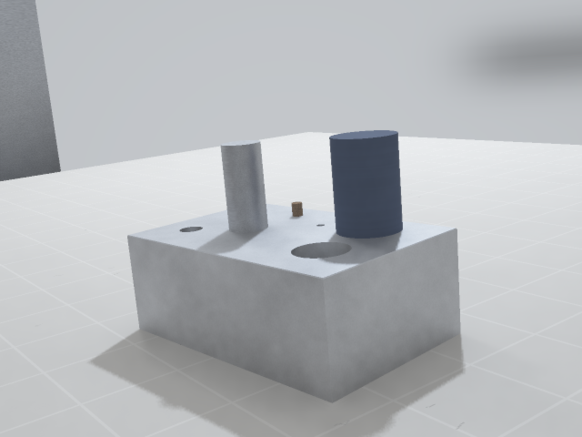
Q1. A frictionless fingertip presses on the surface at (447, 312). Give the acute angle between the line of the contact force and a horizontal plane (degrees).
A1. 0

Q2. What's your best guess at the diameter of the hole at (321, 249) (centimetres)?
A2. 3.3

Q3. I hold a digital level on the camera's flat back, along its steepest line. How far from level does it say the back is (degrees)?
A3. 78

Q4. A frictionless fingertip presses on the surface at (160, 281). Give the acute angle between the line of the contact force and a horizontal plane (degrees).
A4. 0

